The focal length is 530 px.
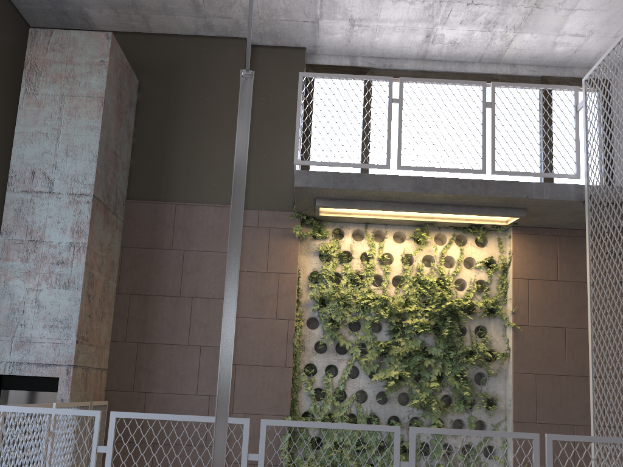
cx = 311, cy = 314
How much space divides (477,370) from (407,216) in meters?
1.80

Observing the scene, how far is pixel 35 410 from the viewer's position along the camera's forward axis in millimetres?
3465

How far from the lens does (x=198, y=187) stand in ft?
18.9

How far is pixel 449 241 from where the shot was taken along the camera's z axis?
234 inches

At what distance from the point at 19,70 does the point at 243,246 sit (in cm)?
314

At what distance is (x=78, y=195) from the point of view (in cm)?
490

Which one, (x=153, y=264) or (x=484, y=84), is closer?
(x=484, y=84)

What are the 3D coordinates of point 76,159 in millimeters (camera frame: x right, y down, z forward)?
(-2182, -1438, 4951)

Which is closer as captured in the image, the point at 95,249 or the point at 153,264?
the point at 95,249

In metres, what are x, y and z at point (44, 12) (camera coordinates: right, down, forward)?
(-2.90, -3.27, 5.79)

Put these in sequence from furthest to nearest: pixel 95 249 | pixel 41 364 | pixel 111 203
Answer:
pixel 111 203, pixel 95 249, pixel 41 364

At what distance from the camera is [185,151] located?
19.1 feet

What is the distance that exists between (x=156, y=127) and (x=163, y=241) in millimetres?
1301

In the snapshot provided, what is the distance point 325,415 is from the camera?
562 centimetres

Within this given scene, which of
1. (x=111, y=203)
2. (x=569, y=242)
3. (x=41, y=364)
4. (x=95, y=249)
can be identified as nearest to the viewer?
(x=41, y=364)

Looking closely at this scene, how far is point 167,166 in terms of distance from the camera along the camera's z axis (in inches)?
228

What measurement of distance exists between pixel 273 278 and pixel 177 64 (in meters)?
2.66

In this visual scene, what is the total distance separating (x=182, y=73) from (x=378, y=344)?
12.2 feet

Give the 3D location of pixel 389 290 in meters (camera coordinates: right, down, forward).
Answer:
(0.85, -0.25, 5.85)

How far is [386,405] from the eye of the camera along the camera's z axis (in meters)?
5.67

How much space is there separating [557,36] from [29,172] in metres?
5.58

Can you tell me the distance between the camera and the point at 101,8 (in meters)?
5.69
